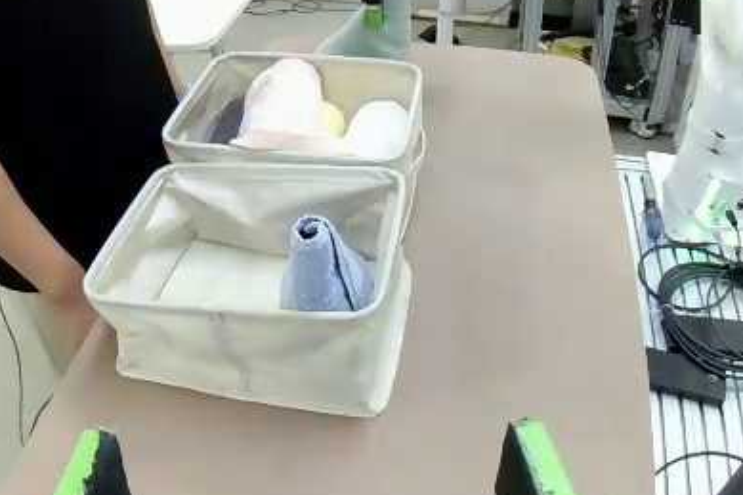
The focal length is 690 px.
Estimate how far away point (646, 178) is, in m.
1.09
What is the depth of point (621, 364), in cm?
65.2
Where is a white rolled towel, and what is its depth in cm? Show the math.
Location: (379, 129)
Opposite edges: (346, 130), (409, 130)
Size in pixels = 409 - 346 = 63 px
True size ~ 8.0 cm
Depth = focal length * true size / size in pixels = 690 * 8.0 / 63 = 87.6 cm
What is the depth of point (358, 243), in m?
0.77
